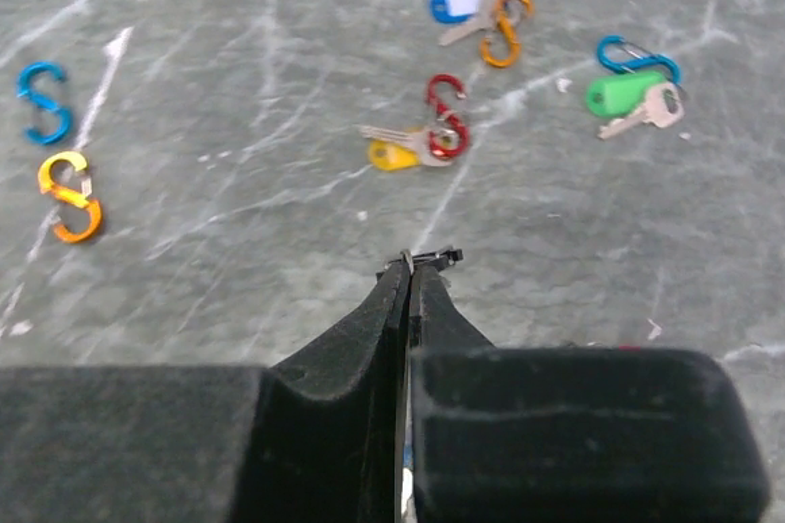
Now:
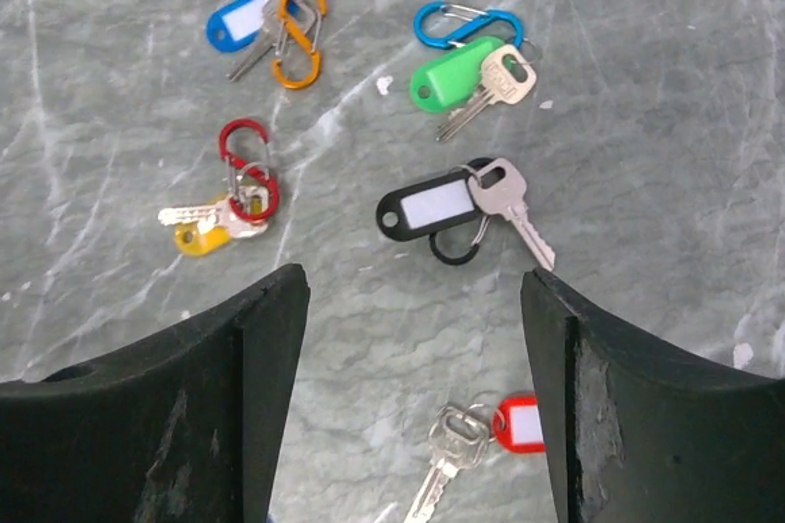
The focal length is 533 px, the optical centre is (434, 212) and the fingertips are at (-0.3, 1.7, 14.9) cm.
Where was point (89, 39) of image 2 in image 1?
out of view
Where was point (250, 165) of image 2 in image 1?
[450, 112]
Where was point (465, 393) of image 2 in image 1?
[584, 335]
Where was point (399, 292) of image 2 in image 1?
[545, 243]
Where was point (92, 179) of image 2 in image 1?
[304, 85]
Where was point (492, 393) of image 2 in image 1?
[606, 341]
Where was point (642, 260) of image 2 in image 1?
[738, 268]
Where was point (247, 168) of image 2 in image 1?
[448, 113]
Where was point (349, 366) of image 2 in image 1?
[494, 290]
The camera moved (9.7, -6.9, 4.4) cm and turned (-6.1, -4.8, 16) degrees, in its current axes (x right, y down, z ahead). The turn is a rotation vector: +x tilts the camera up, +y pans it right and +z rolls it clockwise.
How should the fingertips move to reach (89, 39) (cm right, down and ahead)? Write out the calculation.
Match in image 1: out of view, so can't triangulate
Estimated depth ≈ 27.4 cm
Right of the camera ≈ -18.0 cm
Down from the camera ≈ -9.0 cm
Offset = (right, down, depth) - fingertips = (-18.0, -9.0, 27.4) - (-0.3, 1.7, 14.9) = (-17.7, -10.7, 12.5) cm
Between the fingers? no
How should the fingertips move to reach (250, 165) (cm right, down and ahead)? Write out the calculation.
Match in image 1: (450, 112)
Lens distortion: small
Without the rotation = (450, 112) rotated by (6.1, 4.8, -16) degrees = (458, 45)
Disparity in x = 458 - 250 = 208 px
Pixels from centre = 458 - 434 = 24 px
Depth = (focal length × move right - pixels from centre × move ahead) / disparity = (533 × 9.7 - 24 × 4.4) / 208 = (5170.1 - 105.6) / 208 = 5064.5 / 208 = 24.3 cm
Right of the camera = (x - centre x) × depth / focal length = (250 - 434) × 24.3 / 533 = -8.4 cm
Down from the camera = (y - centre y) × depth / focal length = (165 - 212) × 24.3 / 533 = -2.1 cm
Offset = (right, down, depth) - fingertips = (-8.4, -2.1, 24.3) - (-0.3, 1.7, 14.9) = (-8.1, -3.8, 9.4) cm
Between the fingers? no
